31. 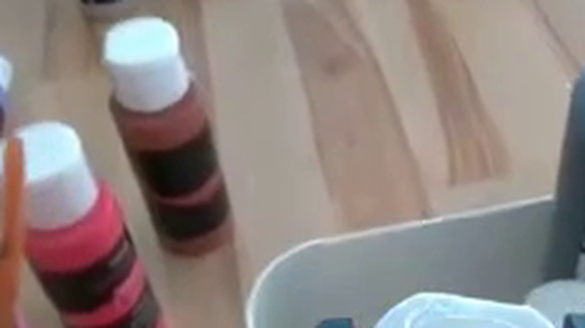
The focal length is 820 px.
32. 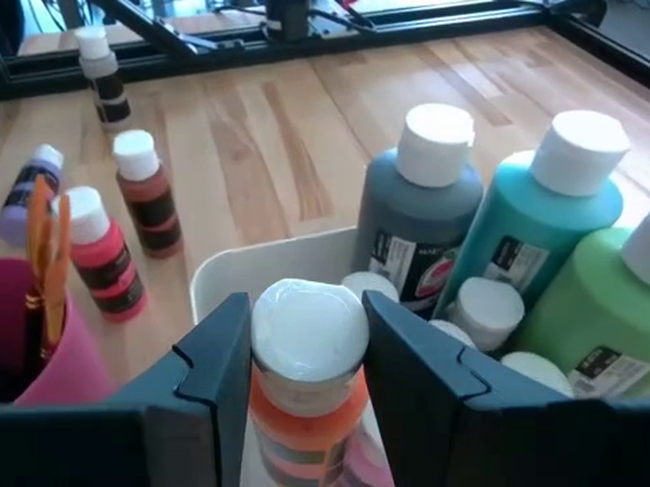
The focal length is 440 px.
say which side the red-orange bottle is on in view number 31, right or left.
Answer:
left
